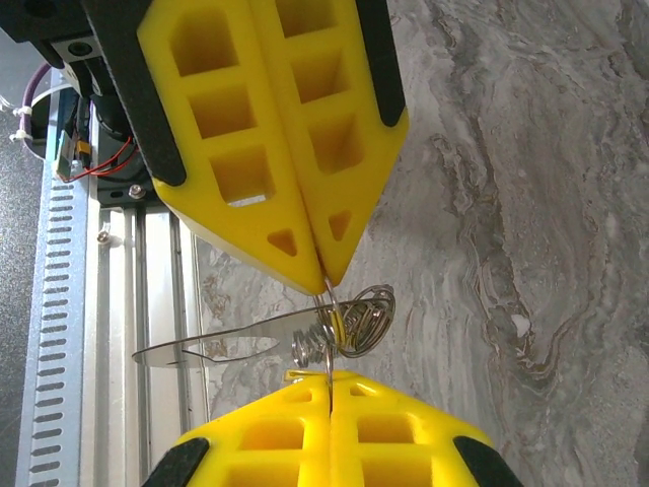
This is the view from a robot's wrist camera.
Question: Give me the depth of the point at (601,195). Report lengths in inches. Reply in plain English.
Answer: From where the picture was taken, the point at (601,195) is about 18.0 inches away.

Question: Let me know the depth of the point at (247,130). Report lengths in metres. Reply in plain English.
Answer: Seen from the camera, the point at (247,130) lies at a depth of 0.072 metres.

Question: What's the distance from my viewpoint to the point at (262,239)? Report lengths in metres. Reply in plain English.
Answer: The z-distance from the camera to the point at (262,239) is 0.076 metres.

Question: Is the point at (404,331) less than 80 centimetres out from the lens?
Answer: Yes.

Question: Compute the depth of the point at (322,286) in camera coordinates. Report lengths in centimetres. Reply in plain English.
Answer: From the lens, the point at (322,286) is about 8.2 centimetres away.

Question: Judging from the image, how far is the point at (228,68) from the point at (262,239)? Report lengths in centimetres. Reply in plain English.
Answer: Measured point to point, the point at (228,68) and the point at (262,239) are 3.1 centimetres apart.

